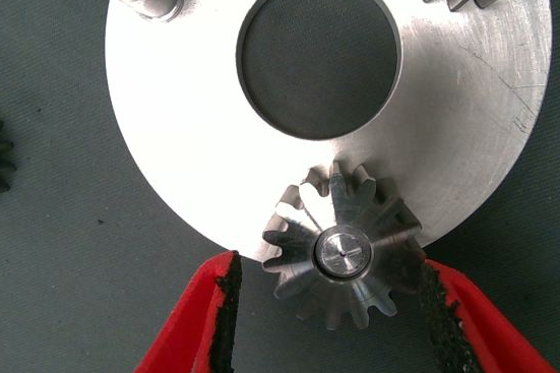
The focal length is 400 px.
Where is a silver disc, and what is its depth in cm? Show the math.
Pixel: (450, 130)
Opposite edges: (111, 94), (543, 94)
Apparent size = 543 − 111 = 432 px
Real size ≈ 13.2 cm
Depth = focal length × real size / apparent size = 400 × 13.2 / 432 = 12.2 cm
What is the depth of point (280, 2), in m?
0.12
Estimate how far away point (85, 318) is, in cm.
14.6
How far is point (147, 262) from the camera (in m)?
0.14
